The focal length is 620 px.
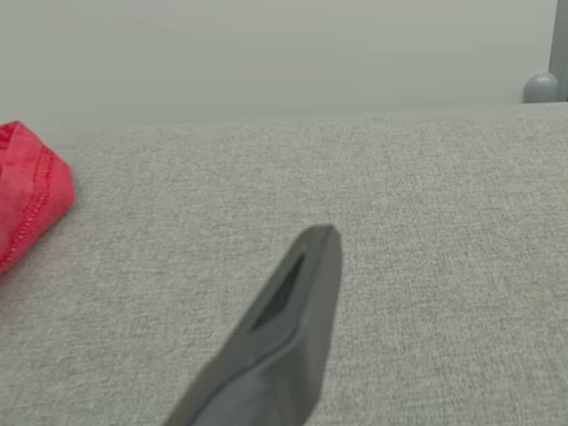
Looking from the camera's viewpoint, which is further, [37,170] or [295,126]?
[295,126]

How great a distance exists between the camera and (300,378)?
0.084 m

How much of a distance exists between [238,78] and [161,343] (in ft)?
1.633

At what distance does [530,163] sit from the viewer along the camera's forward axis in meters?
0.273

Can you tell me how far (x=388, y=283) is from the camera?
0.217 meters

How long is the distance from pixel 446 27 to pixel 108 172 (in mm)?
422

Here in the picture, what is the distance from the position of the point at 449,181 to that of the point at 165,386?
142mm

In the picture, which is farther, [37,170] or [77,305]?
[37,170]

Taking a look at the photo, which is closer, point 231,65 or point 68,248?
point 68,248

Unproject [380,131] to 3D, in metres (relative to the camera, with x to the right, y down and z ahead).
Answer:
(0.051, -0.044, 0.333)

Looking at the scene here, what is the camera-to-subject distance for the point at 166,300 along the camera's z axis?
0.230 m

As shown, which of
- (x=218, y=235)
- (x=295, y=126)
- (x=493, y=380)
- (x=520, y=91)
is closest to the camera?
(x=493, y=380)

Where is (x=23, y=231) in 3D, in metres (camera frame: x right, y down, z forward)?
(-0.090, 0.007, 0.259)

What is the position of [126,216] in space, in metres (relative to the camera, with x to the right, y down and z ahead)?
(-0.061, 0.001, 0.281)

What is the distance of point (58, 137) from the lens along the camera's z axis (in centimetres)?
35.5

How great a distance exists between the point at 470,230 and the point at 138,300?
120 mm

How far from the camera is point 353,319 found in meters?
0.206

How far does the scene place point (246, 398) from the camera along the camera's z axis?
0.076m

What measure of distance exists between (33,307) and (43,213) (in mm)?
46

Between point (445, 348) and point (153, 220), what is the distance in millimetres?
138

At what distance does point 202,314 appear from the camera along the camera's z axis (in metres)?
0.220

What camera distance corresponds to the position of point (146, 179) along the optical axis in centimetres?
30.9

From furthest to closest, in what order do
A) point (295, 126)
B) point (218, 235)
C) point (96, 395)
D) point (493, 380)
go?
point (295, 126) → point (218, 235) → point (96, 395) → point (493, 380)
